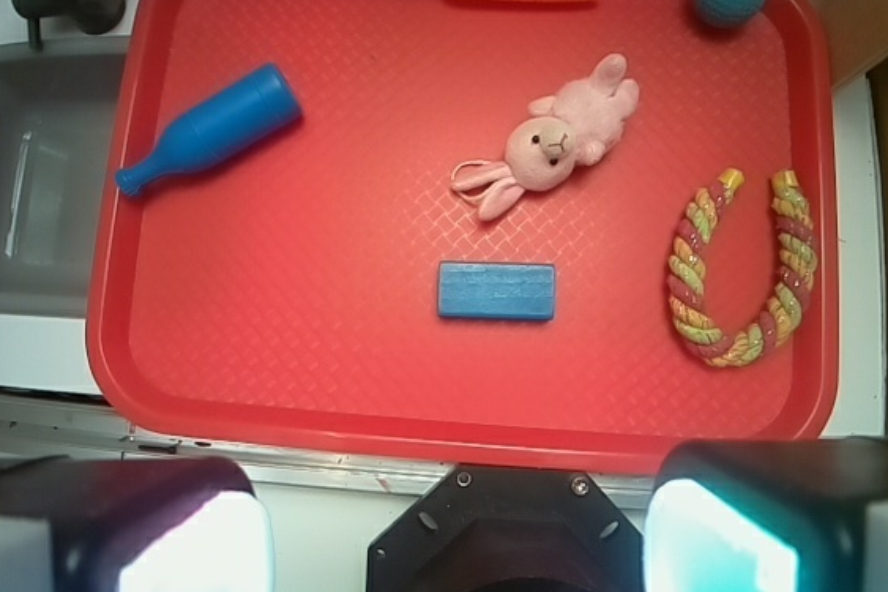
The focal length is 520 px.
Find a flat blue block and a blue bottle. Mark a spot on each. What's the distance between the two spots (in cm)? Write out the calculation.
Flat blue block: pixel (499, 289), depth ~ 28.4 cm
Blue bottle: pixel (208, 130), depth ~ 27.8 cm
Offset across the image ~ 18.0 cm
Depth offset = 28.4 - 27.8 = 0.6 cm
Straight-line distance = sqrt(offset across the image**2 + depth offset**2) = sqrt(18.0**2 + 0.6**2) = 18.0 cm
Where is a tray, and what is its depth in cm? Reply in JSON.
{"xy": [431, 430], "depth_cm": 28.6}
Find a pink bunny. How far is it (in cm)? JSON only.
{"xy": [555, 149], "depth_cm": 26.3}
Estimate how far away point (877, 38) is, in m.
0.259
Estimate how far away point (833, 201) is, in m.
0.288
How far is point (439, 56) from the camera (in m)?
0.309
